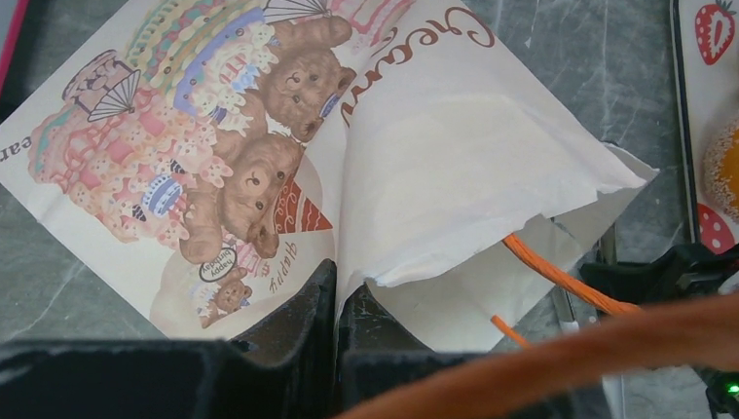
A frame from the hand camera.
true distance the spot at pixel column 153, row 328 to the spot at pixel column 184, row 57 - 20.4cm.
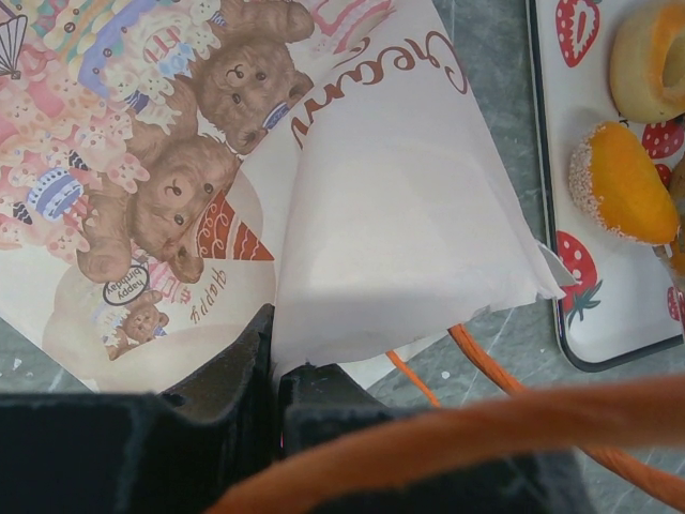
true distance the spot at pixel column 576, row 49 to the spot at pixel column 472, row 398 - 30.3cm.
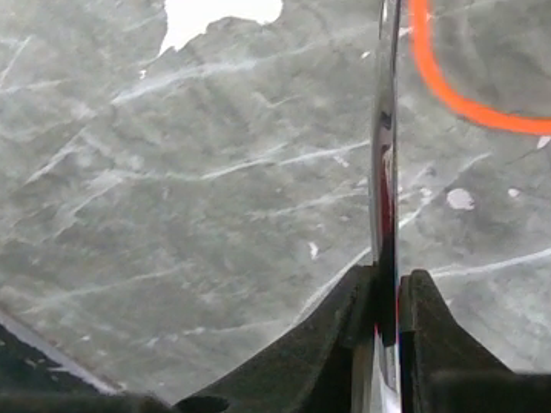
true distance the spot at pixel column 315, row 251 to the spot at pixel column 200, row 111 - 5.3cm.
